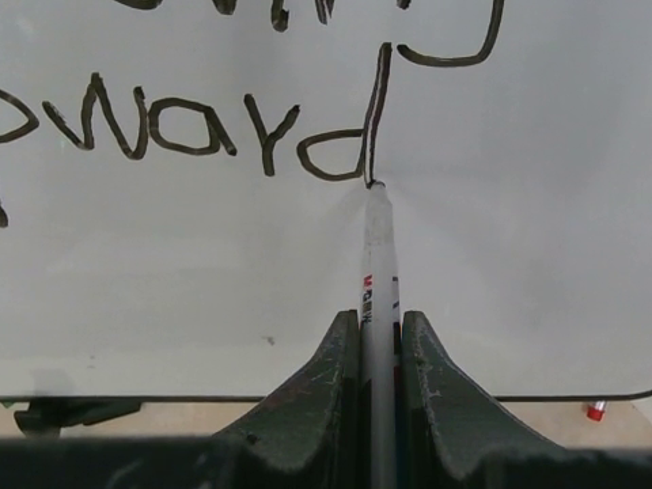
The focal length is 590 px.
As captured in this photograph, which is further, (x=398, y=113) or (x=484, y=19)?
(x=398, y=113)

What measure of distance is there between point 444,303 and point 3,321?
0.603 ft

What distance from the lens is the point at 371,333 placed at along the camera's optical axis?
0.12 meters

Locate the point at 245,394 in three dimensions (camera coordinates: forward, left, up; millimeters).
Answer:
(313, 41, -78)

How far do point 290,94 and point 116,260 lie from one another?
0.334ft

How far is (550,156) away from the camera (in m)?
0.18

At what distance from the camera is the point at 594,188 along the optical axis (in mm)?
187

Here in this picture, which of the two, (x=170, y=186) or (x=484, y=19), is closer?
(x=484, y=19)

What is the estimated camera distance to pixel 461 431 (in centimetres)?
7.2

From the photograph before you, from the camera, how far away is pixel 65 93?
169mm

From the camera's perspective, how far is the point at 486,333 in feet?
0.85

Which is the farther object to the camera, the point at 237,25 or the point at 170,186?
the point at 170,186

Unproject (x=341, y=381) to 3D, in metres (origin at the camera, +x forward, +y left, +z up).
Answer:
(0.093, -0.003, -0.021)

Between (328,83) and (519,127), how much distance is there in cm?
5.8

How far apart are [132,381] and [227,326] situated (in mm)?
73

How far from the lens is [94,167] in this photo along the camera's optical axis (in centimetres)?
19.1

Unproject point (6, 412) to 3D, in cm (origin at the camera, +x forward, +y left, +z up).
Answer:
(34.5, 17.3, -9.2)

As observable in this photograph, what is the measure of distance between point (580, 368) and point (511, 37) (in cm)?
19.9

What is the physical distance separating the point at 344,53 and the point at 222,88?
3.6cm

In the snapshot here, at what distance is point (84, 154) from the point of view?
0.613 feet

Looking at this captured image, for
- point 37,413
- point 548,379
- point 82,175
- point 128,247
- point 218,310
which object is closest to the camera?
point 82,175

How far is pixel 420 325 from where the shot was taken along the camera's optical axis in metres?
0.12

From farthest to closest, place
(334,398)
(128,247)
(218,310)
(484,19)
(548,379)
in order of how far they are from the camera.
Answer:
(548,379) > (218,310) > (128,247) > (484,19) > (334,398)
